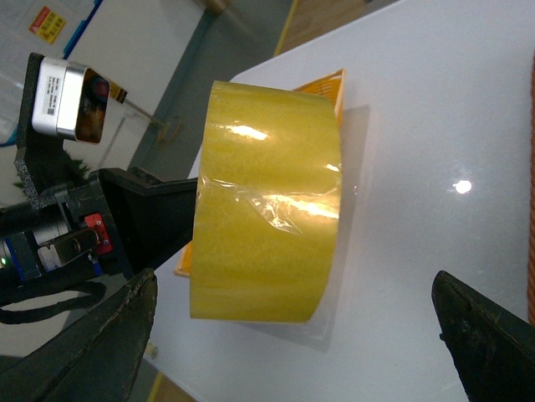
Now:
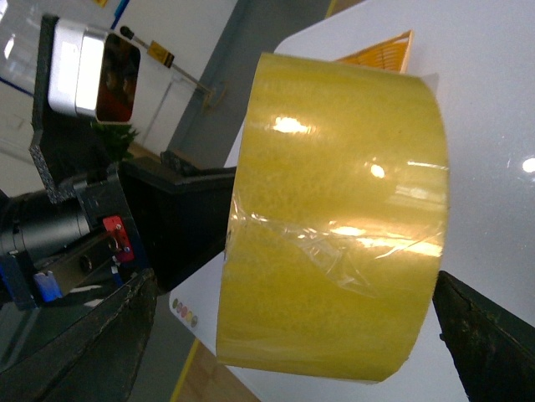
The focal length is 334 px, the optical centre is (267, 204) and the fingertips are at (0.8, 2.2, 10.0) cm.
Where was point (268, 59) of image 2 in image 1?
[220, 84]
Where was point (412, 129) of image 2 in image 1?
[317, 126]
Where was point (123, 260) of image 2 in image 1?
[102, 251]
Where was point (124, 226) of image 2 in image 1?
[103, 222]
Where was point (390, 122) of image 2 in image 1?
[302, 122]
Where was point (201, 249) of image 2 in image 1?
[169, 242]
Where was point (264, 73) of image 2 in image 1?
[217, 92]
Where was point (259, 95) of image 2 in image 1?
[214, 106]
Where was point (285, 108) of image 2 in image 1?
[232, 114]
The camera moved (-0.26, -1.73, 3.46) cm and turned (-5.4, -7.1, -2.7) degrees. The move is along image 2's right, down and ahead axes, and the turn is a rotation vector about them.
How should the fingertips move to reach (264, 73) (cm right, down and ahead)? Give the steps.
Match in image 1: (217, 92)
Lens distortion: small, but the point shifts too little to triangulate reliably
Depth by eye ≈ 8.7 cm
Right of the camera = (x - centre x) × depth / focal length = (264 - 267) × 8.7 / 334 = -0.1 cm
Down from the camera = (y - centre y) × depth / focal length = (73 - 204) × 8.7 / 334 = -3.4 cm
From the fingertips = (right, down, depth) - fingertips = (-0.1, -3.4, 8.7) - (0.8, 2.2, 10.0) = (-0.9, -5.6, -1.3) cm
Between the fingers? no
